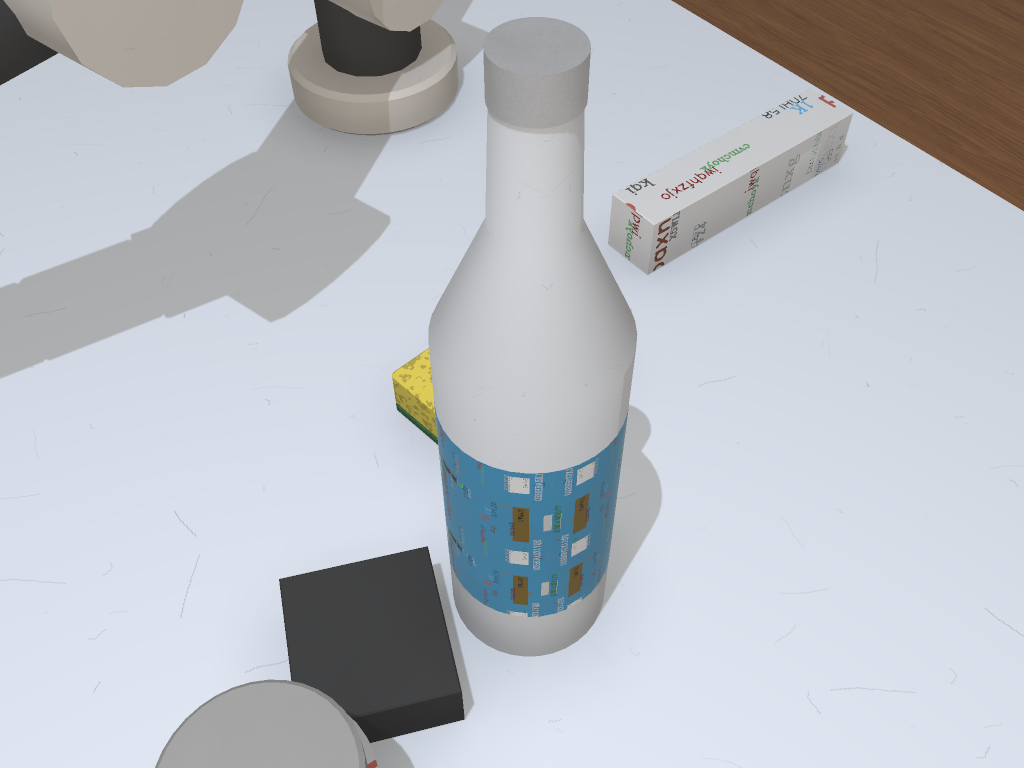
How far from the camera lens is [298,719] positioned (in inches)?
14.50

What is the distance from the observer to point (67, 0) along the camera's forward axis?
0.377 m

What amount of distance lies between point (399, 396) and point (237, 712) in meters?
0.233

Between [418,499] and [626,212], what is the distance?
0.231 m

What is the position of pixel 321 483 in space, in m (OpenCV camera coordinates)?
(-0.103, 0.054, 0.553)

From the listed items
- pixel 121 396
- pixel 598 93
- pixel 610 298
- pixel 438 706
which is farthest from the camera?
pixel 598 93

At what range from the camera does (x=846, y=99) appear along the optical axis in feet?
7.938

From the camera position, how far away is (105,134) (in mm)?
760

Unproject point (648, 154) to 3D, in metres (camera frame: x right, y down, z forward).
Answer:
(0.099, -0.167, 0.741)

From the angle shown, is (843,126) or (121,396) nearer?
(121,396)

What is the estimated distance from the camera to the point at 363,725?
444mm

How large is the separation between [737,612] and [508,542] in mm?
152

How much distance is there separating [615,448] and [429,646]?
0.451 ft

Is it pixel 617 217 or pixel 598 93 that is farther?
pixel 598 93

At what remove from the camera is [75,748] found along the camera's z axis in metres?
0.459

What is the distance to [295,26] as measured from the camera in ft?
2.814

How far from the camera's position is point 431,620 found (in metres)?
0.465

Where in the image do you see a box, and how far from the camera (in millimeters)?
(375, 642), 458 millimeters
